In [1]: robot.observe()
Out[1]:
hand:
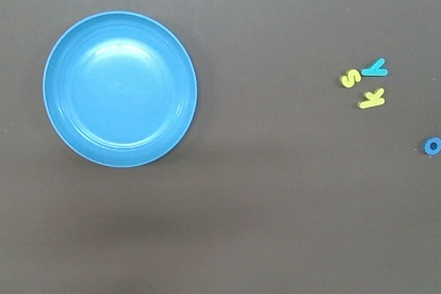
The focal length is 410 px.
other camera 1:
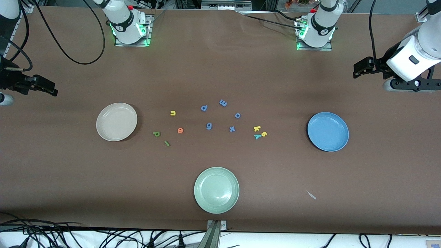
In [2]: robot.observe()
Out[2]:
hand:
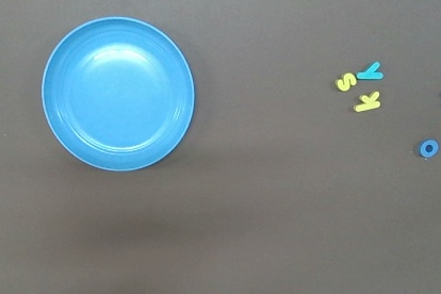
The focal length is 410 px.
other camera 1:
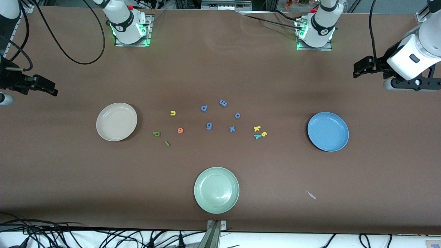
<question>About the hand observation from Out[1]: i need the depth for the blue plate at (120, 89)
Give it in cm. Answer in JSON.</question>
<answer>{"answer_cm": 54.5}</answer>
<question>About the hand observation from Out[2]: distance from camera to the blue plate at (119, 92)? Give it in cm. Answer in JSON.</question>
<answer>{"answer_cm": 55.0}</answer>
